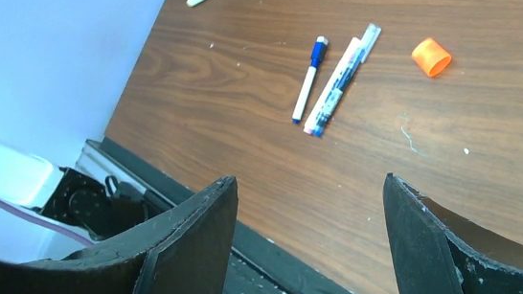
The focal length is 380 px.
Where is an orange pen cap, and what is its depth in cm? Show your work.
Pixel: (431, 56)
Opposite edges: (418, 45), (444, 70)
Apparent size = sqrt((444 - 418)**2 + (70 - 45)**2) = 36 px
Actual size ~ 3.6 cm
Distance = focal length * actual size / apparent size = 380 * 3.6 / 36 = 38.0 cm
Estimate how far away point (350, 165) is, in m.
0.40
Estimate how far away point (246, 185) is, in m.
0.48
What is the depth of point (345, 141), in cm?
41.1
